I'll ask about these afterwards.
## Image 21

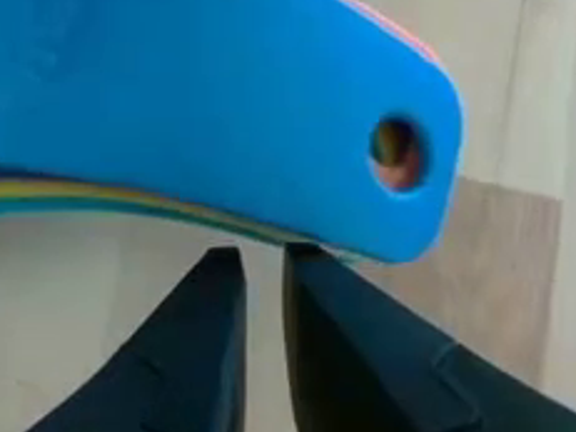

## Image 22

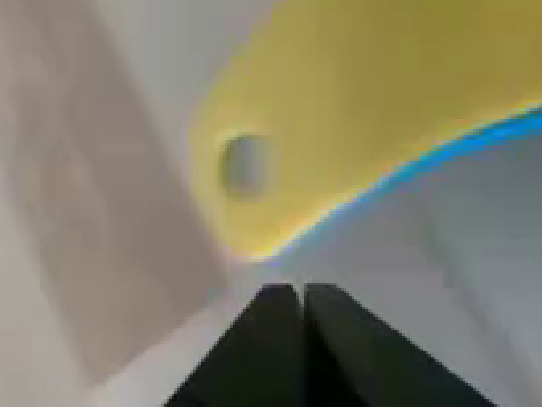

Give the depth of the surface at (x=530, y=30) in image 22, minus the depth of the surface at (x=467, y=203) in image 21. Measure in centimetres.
-9cm.
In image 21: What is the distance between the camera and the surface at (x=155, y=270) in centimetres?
16cm.
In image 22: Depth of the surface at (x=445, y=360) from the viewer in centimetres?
16cm.
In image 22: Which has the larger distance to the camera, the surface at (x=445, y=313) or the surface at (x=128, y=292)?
The surface at (x=128, y=292).
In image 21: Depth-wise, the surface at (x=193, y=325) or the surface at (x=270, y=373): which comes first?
The surface at (x=193, y=325).
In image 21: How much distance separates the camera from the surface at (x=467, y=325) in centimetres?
18cm.
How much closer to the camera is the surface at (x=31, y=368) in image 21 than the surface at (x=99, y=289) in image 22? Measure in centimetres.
5cm.
